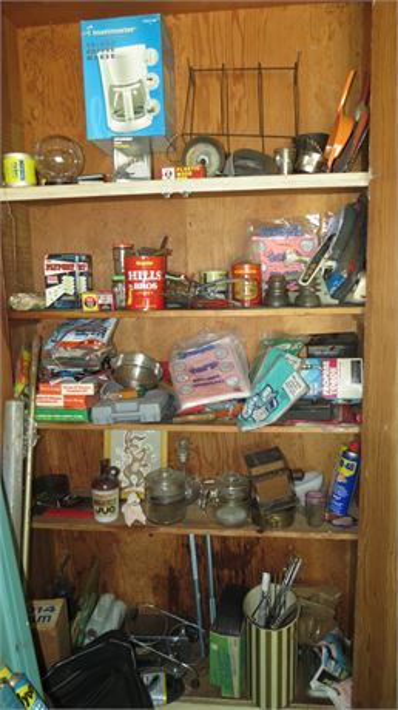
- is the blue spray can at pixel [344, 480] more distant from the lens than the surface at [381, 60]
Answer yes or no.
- Yes.
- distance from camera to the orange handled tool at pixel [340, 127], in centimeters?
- About 141.3 centimeters.
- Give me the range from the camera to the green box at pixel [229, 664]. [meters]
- About 1.594 meters.
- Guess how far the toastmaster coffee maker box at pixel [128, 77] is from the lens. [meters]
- About 1.411 meters.
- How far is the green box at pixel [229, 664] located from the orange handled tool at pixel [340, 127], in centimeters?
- About 149.6 centimeters.
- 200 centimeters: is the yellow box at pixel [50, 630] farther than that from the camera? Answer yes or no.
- No.
